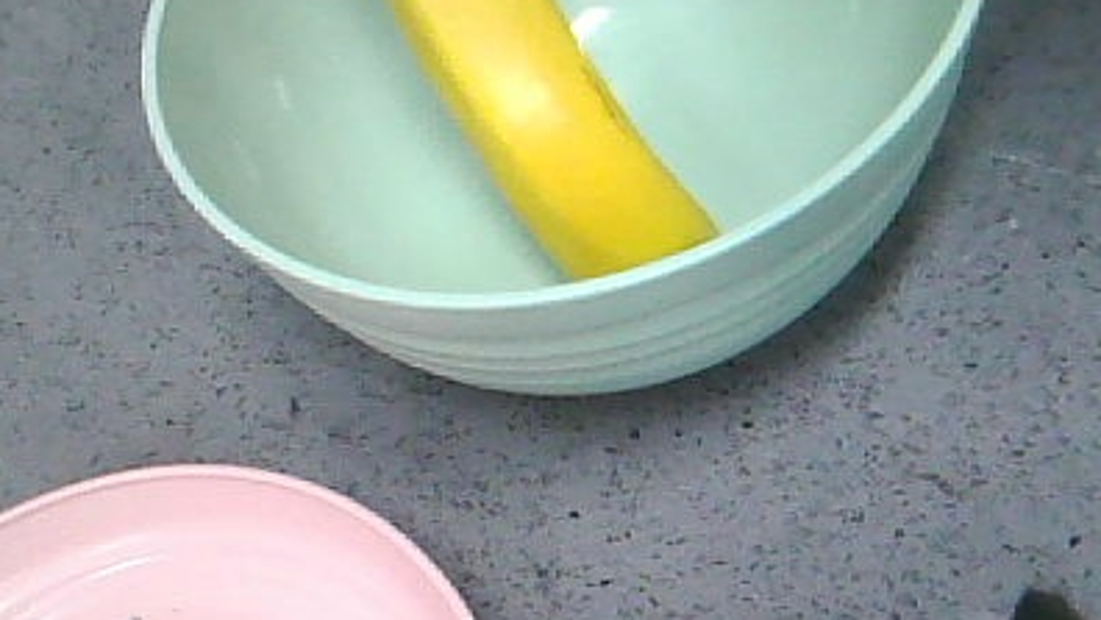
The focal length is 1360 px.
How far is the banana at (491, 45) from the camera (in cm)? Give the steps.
True size ≈ 3.7 cm
Edges: (435, 82), (556, 3)
Size in pixels = √((556 − 435)² + (82 − 3)²) = 145 px
Distance = focal length × true size ÷ size in pixels = 1360 × 3.7 ÷ 145 = 34.7 cm
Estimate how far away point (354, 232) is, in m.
0.365
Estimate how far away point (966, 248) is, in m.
0.362
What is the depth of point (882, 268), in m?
0.364
